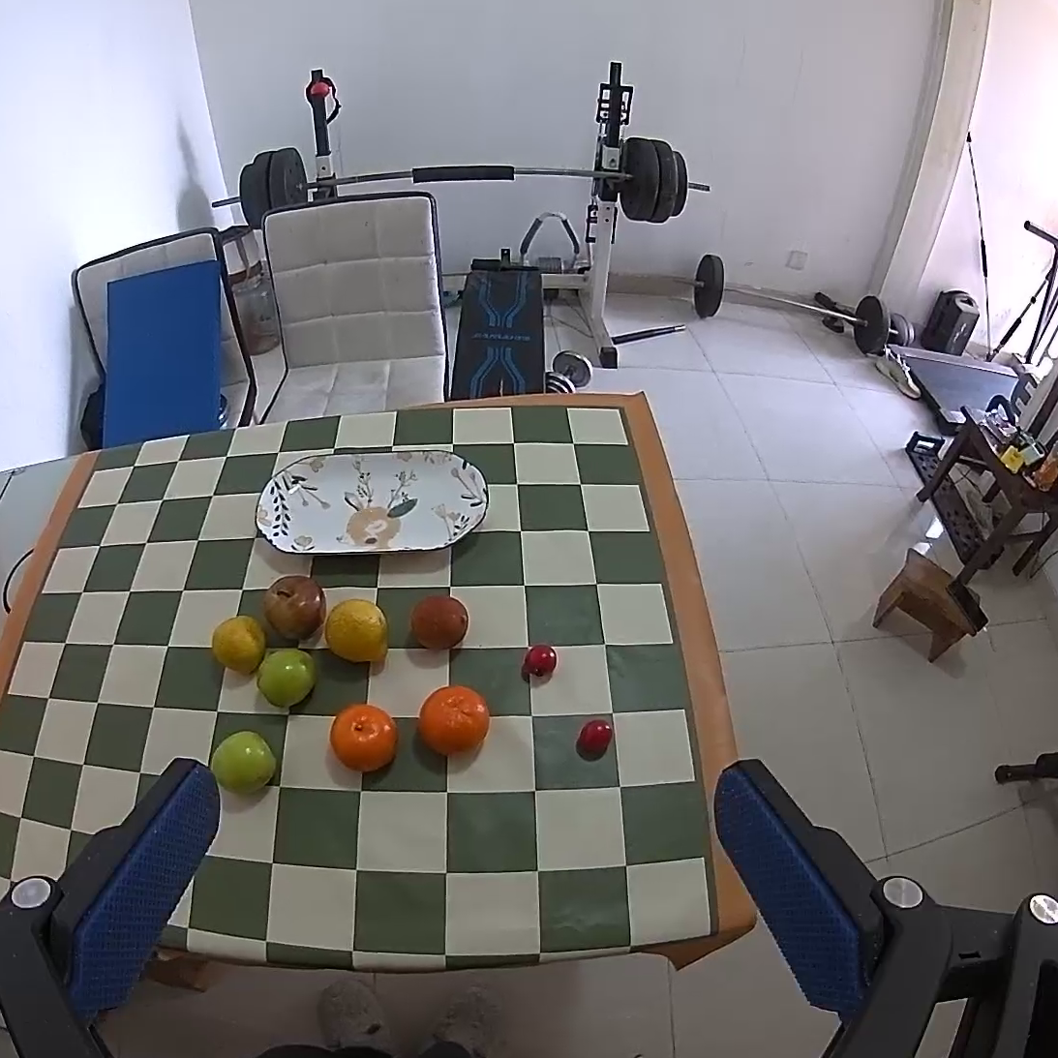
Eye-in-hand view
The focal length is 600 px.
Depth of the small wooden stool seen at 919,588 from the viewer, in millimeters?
I'd estimate 1265 mm.

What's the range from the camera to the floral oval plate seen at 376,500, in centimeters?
Roughly 72 cm from the viewpoint.

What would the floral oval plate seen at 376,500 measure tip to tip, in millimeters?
Best guess, 281 mm.

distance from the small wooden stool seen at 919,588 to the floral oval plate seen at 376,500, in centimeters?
144 cm or so.

